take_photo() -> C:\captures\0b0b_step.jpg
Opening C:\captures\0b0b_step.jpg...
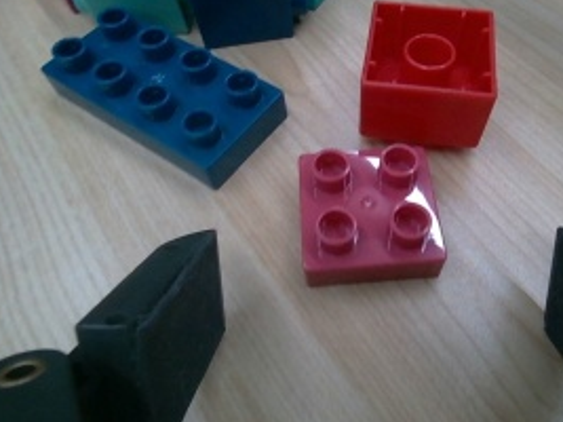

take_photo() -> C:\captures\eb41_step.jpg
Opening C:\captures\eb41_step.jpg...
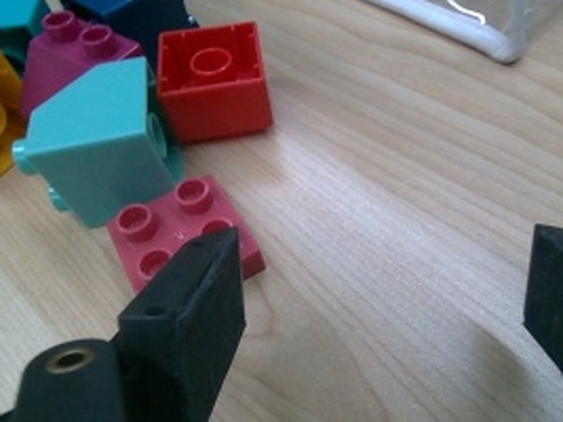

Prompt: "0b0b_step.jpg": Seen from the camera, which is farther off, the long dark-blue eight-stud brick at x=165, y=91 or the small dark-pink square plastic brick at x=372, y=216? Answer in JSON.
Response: {"answer": "long dark-blue eight-stud brick"}

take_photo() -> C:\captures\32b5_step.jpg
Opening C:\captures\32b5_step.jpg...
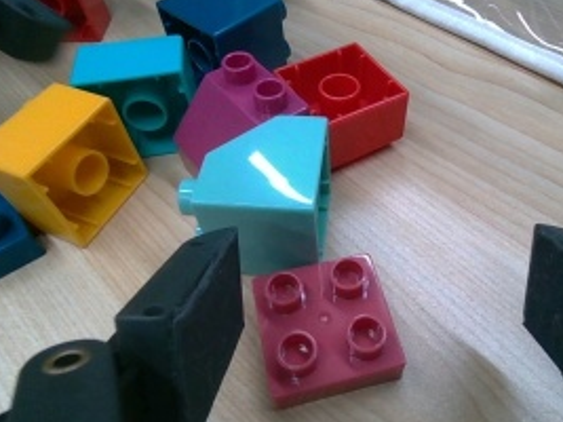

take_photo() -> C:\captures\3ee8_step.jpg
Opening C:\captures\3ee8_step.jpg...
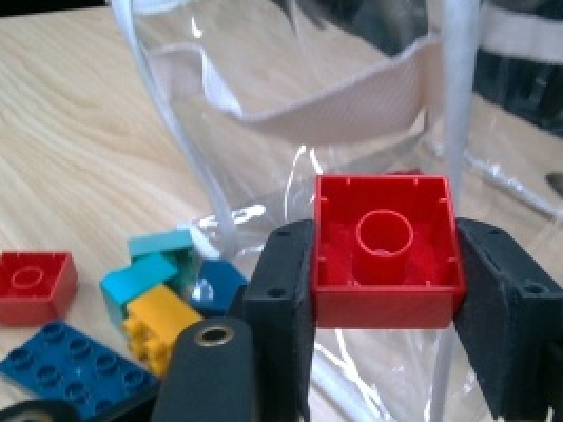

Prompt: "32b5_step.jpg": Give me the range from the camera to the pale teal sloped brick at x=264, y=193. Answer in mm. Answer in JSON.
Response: {"answer_mm": 109}

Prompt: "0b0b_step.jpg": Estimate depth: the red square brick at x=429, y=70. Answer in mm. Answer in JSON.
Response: {"answer_mm": 109}

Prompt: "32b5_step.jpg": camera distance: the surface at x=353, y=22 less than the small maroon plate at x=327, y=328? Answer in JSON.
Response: {"answer": false}

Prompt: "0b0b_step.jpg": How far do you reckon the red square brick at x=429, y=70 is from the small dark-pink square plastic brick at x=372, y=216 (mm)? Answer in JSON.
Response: {"answer_mm": 39}

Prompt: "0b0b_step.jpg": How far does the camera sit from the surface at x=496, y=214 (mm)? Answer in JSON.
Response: {"answer_mm": 110}

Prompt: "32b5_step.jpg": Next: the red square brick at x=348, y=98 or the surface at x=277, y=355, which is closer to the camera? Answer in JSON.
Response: {"answer": "surface at x=277, y=355"}

